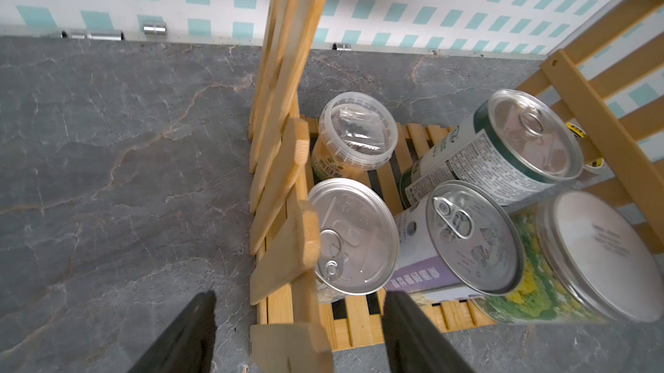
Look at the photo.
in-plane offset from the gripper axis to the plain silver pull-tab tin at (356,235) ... right by 41 millimeters / down by 41 millimeters
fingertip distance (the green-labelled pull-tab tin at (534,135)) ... 215 millimeters
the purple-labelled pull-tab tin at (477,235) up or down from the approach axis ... down
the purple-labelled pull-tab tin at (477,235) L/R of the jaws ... right
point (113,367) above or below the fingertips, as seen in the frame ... below
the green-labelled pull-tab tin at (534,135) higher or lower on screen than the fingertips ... higher
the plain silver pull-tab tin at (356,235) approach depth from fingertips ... 80 millimeters
